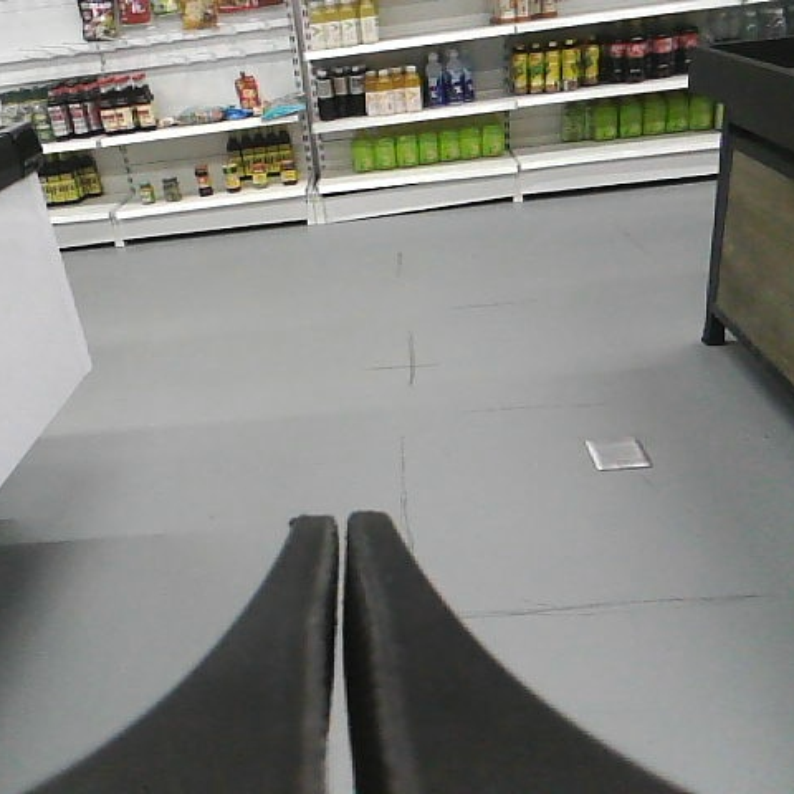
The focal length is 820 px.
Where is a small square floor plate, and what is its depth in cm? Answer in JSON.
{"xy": [624, 454], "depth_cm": 179.8}
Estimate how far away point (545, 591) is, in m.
1.448
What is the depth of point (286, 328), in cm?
268.5
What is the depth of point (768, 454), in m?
1.727
